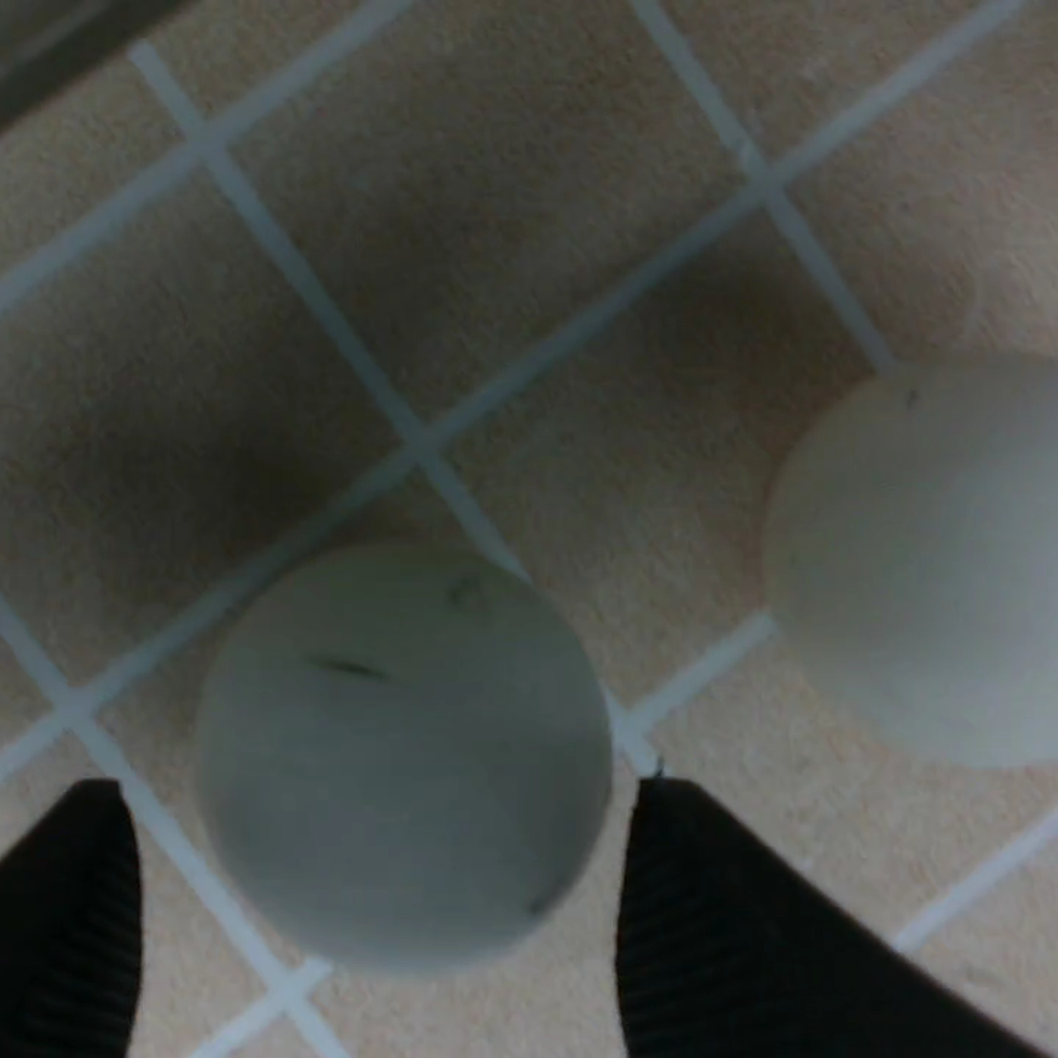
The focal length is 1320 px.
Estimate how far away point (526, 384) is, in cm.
14.6
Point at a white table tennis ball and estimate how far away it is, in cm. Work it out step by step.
Position in the image: (401, 729)
Edges: (404, 545), (404, 973)
Size in the image = 973 - 545 = 428 px
Actual size: about 3.8 cm
Distance from the camera = focal length * actual size / size in the image = 1320 * 3.8 / 428 = 11.7 cm
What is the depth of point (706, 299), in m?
0.148
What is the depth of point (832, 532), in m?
0.127
